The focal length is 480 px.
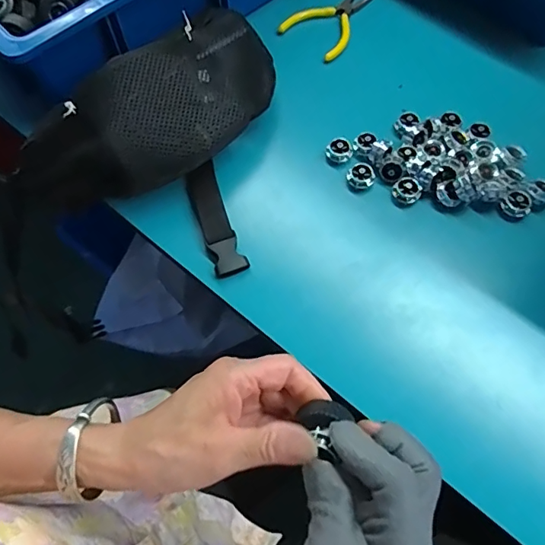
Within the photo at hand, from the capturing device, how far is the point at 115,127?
1.297 ft

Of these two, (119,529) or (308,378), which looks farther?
(119,529)

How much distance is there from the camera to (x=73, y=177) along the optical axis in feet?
1.410

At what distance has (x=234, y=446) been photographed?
0.258 metres

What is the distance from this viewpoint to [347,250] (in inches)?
17.07

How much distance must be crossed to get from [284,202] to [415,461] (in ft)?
0.874

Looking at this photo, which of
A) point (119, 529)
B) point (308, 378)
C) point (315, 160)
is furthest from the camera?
point (315, 160)

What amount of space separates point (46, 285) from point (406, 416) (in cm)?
88.7

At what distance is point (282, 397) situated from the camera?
0.302m

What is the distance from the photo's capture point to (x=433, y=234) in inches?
17.34

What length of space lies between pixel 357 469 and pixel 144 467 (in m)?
0.112

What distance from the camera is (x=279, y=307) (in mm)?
410

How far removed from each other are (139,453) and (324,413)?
0.339ft

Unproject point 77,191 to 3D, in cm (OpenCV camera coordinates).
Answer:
(-18.4, -7.6, 45.1)

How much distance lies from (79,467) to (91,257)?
81.6cm

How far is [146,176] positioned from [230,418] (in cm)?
23.6

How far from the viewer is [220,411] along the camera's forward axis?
0.272m

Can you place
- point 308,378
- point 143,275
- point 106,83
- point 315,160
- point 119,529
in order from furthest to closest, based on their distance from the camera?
point 143,275, point 315,160, point 106,83, point 119,529, point 308,378

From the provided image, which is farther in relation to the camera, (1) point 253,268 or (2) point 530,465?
(1) point 253,268

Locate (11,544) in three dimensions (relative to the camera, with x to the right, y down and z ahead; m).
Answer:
(-0.122, 0.126, 0.225)

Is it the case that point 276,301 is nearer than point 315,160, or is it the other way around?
point 276,301

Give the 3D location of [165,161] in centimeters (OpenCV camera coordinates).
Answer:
(-9.3, -9.6, 41.4)

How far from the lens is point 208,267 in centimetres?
42.8
